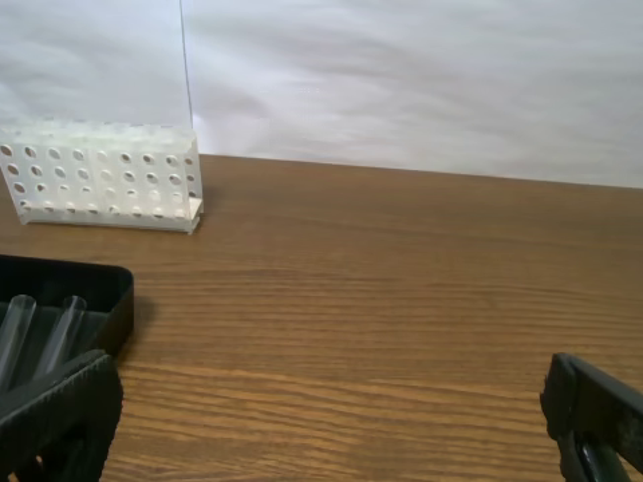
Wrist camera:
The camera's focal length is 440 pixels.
the test tube located at (3, 356) left-right relation to gripper = Left.
lens-to-test tube located at (3, 356) distance = 30.1 centimetres.
